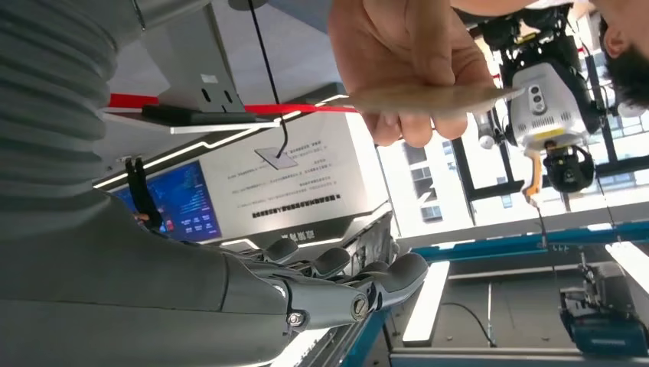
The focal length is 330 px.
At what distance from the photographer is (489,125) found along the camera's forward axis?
1.588 metres

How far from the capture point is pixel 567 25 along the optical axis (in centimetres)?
137.1

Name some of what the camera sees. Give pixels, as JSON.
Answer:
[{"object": "thin tan ID card", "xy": [428, 98]}]
